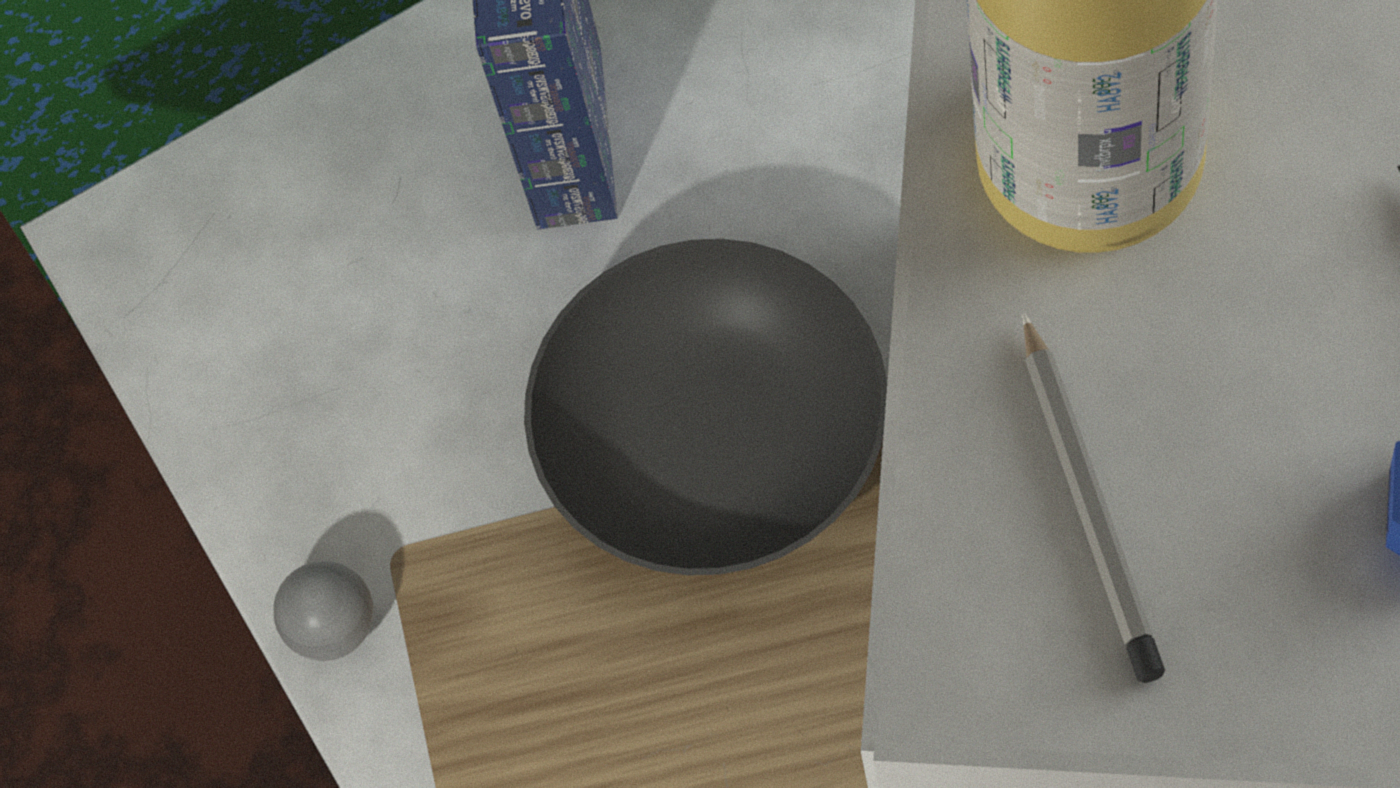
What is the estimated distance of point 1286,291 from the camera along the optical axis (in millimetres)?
945

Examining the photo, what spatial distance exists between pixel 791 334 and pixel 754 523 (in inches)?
3.51

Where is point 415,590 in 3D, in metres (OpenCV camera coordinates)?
(-0.126, 0.087, 1.500)

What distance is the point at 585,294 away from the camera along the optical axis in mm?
1504

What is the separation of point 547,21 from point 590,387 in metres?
0.186

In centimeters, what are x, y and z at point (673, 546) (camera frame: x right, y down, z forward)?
(-1.2, 6.6, 148.1)

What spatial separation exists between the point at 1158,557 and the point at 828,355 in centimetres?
59.5

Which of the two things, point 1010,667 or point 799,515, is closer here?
point 1010,667

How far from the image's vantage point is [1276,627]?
2.975 ft

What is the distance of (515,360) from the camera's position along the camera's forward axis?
154.0 centimetres

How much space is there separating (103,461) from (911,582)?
4.740 feet

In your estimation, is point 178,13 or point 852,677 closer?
point 852,677

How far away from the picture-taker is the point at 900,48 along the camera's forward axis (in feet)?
5.193

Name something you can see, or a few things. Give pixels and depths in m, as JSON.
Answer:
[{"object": "bowl", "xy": [705, 407], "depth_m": 1.516}, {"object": "ball", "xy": [323, 610], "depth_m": 1.456}]

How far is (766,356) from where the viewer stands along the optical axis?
1.522 m

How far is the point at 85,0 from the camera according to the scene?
66.61 inches

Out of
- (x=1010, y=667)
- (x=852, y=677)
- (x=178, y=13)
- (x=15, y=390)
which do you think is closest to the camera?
(x=1010, y=667)

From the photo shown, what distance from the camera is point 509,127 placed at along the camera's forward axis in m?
1.472
